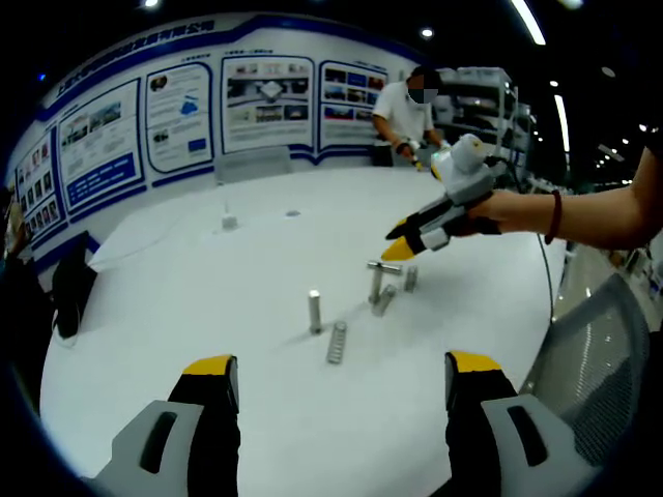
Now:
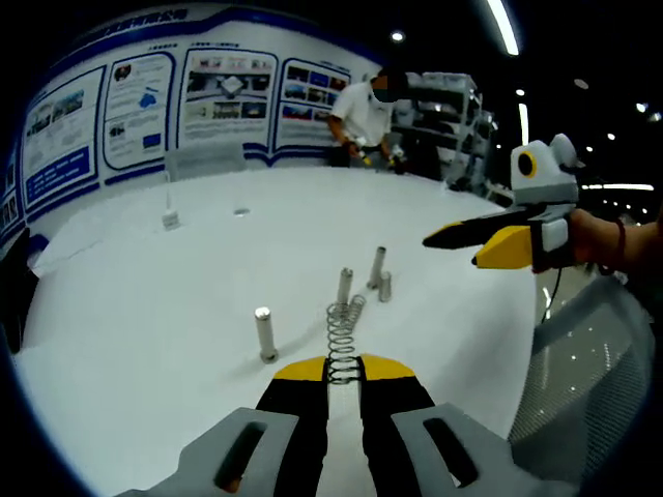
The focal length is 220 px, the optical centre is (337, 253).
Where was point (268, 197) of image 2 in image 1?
[317, 199]
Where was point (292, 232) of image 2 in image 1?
[339, 232]
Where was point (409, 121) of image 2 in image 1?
[449, 118]
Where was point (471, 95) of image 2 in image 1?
[507, 89]
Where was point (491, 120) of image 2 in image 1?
[529, 113]
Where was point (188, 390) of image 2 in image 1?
[248, 354]
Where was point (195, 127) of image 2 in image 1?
[239, 131]
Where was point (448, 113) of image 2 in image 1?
[486, 107]
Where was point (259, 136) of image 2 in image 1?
[303, 137]
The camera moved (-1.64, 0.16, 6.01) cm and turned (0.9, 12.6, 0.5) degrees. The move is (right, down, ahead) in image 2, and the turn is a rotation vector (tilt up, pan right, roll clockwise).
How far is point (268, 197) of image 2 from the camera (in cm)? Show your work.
In image 1: (317, 199)
Lens distortion: small
With the camera's turn undone = (317, 199) rotated by (-0.9, -12.6, -0.5) degrees = (266, 201)
Shift in y = 201 - 197 = 4 px, too small to triangulate
Depth by eye ≈ 59.4 cm
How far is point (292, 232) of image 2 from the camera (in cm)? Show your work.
In image 1: (339, 232)
Lens distortion: small
With the camera's turn undone = (339, 232) rotated by (-0.9, -12.6, -0.5) degrees = (290, 235)
Shift in y = 235 - 232 = 3 px, too small to triangulate
Depth by eye ≈ 41.2 cm
